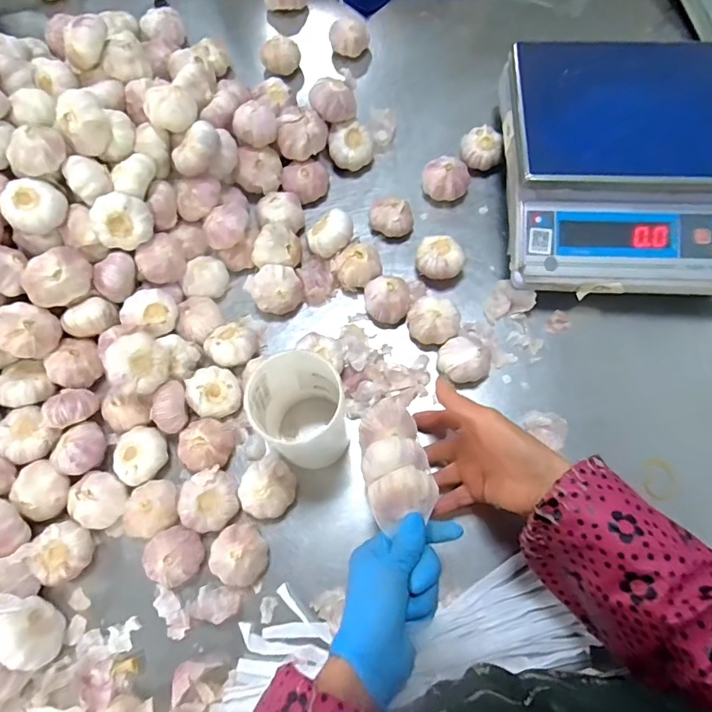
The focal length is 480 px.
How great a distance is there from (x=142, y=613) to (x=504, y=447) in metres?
0.40

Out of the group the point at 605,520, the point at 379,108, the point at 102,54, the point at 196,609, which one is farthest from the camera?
the point at 379,108

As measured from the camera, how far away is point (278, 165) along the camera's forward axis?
64.2cm

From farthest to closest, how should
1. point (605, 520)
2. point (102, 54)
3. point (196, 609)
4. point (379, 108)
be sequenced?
point (379, 108)
point (102, 54)
point (196, 609)
point (605, 520)

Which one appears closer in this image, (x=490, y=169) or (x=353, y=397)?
(x=353, y=397)

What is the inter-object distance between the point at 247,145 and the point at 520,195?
0.35 m

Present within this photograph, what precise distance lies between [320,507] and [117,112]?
1.651ft

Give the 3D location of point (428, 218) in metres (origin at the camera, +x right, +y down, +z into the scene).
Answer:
(0.097, -0.184, 0.648)

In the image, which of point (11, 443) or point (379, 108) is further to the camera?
point (379, 108)

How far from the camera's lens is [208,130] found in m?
0.55

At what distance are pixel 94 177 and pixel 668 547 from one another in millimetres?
651

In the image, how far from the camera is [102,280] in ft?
1.78

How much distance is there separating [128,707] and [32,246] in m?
0.49

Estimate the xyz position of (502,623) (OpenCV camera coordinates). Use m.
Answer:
(0.141, 0.257, 0.465)

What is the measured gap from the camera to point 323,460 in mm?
524

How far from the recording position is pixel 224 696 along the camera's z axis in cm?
45.6

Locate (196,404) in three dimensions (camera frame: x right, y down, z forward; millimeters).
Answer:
(-172, 52, 523)

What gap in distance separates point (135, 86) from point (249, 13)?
0.30 m

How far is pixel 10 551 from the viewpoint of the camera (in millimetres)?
479

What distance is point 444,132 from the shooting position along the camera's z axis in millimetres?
701

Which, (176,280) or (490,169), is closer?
(176,280)

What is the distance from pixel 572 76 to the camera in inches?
22.06

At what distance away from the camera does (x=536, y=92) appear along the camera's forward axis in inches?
21.94
